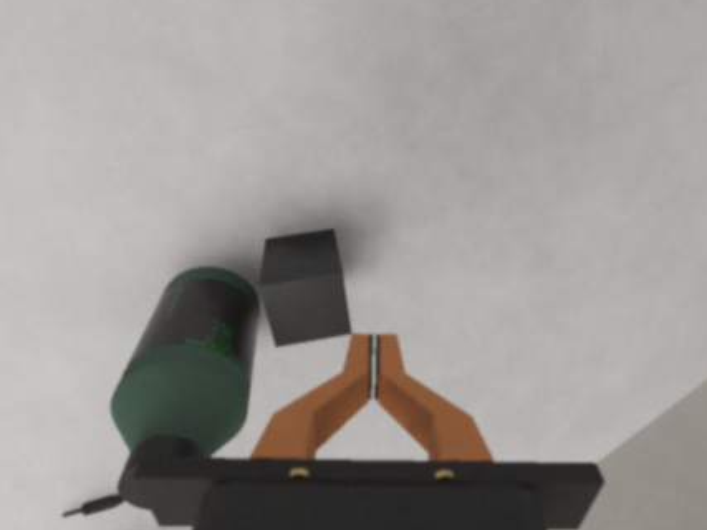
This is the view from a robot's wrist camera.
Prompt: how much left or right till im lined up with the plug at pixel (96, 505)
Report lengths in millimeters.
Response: The lateral move that lines the hand up with the plug at pixel (96, 505) is 222 mm to the left.

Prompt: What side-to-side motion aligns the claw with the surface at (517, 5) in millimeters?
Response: The side-to-side move that centers the gripper on the surface at (517, 5) is 74 mm to the right.

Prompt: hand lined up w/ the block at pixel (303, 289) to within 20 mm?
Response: no

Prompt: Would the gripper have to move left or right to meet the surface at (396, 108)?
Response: The side of the gripper that the surface at (396, 108) is on is the right.

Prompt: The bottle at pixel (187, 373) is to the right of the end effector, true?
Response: no

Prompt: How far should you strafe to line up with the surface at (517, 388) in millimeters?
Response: The off-center distance of the surface at (517, 388) from the gripper centerline is 119 mm to the right.

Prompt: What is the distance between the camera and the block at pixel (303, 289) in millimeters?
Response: The range from the camera to the block at pixel (303, 289) is 223 mm.

